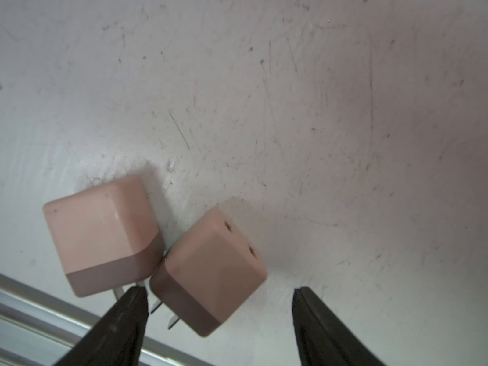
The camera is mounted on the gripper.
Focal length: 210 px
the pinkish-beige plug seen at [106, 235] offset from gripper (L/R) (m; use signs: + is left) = 0.055
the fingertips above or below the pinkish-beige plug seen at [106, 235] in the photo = below
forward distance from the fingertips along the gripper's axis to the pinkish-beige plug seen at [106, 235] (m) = 0.011
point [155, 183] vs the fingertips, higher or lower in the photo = higher
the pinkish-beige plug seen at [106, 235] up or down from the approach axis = up
